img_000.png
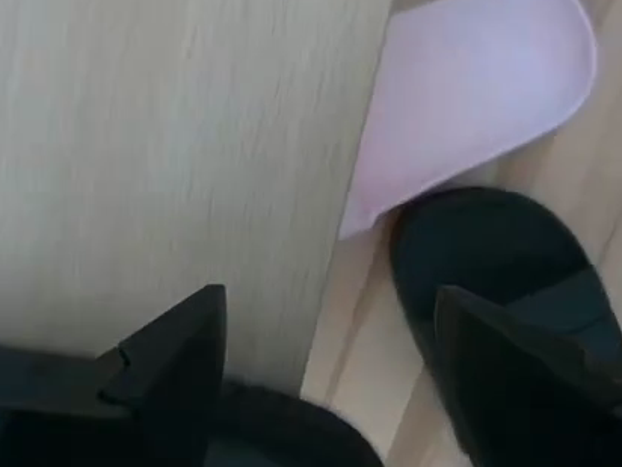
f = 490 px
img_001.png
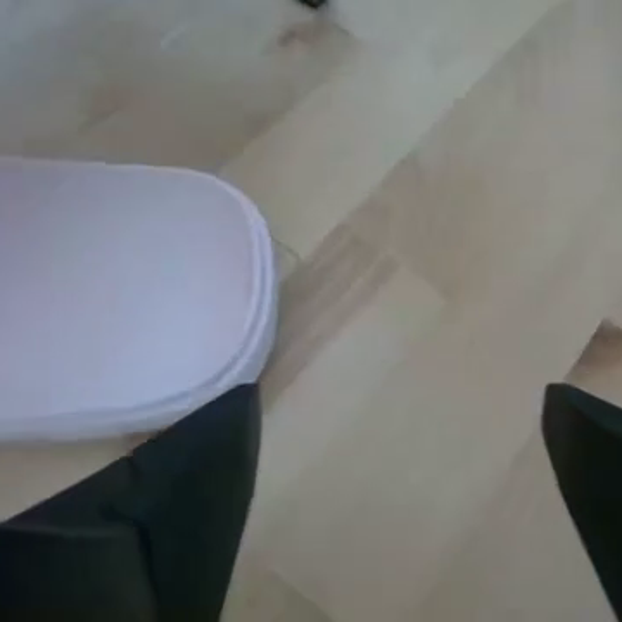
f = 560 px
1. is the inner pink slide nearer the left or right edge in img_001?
Left
